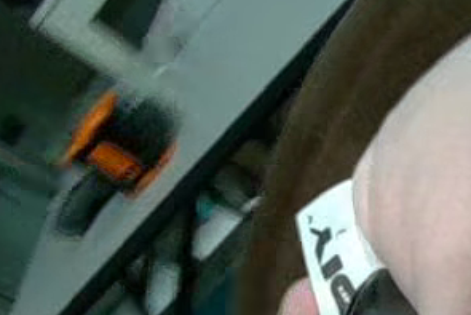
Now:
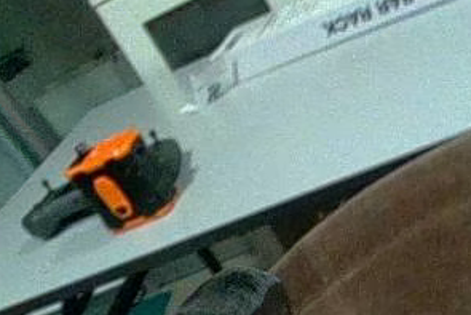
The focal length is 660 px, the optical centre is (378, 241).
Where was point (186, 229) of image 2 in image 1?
[189, 161]
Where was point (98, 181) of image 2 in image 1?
[97, 149]
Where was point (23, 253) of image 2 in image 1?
[70, 255]
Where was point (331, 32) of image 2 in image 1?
out of view
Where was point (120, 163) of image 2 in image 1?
[104, 124]
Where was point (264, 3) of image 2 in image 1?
out of view
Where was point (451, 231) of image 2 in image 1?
[418, 25]
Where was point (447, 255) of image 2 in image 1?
[425, 49]
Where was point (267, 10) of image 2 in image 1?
out of view
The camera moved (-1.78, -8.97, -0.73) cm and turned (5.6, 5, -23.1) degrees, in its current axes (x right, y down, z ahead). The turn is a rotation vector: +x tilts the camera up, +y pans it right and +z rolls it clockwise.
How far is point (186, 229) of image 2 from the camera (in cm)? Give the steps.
Match in image 1: (189, 161)
Lens distortion: small
Corrected for the turn = (189, 161) rotated by (-5.6, -5, 23.1) degrees = (164, 143)
Disparity in y = 143 - 229 = -86 px
Pixels from centre = 143 - 241 = -98 px
Depth = (focal length * move down - pixels from centre * move ahead) / disparity = (660 * (-8.97) - (-98) * (-0.73)) / (-86) = (-5920.2 - 71.54) / (-86) = -5991.74 / (-86) = 69.7 cm
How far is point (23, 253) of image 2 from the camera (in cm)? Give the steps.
Match in image 1: (70, 255)
Lens distortion: small
Corrected for the turn = (70, 255) rotated by (-5.6, -5, 23.1) degrees = (6, 181)
Disparity in y = 181 - 253 = -72 px
Pixels from centre = 181 - 241 = -60 px
Depth = (focal length * move down - pixels from centre * move ahead) / disparity = (660 * (-8.97) - (-60) * (-0.73)) / (-72) = (-5920.2 - 43.8) / (-72) = -5964 / (-72) = 82.8 cm
